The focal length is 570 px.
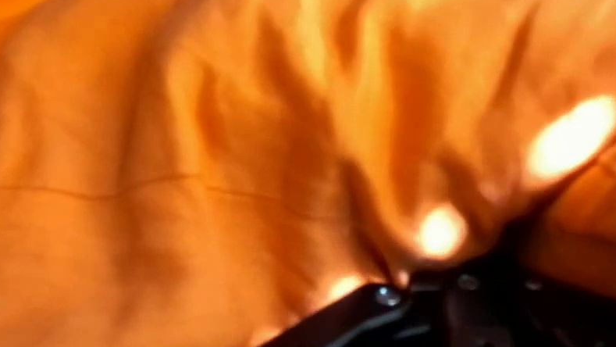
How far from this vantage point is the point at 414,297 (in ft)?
0.404

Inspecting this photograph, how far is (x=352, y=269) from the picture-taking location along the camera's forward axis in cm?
12.3

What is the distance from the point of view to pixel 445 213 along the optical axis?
117mm

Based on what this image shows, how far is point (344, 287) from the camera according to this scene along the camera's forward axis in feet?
0.402

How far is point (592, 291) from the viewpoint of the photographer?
0.112m

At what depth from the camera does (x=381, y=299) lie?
0.116m

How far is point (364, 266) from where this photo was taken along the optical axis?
0.404ft

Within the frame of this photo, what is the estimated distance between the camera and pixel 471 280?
0.409ft

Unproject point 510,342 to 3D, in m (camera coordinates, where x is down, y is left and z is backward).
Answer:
(0.029, -0.035, -0.095)

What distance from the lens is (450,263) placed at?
0.394 ft
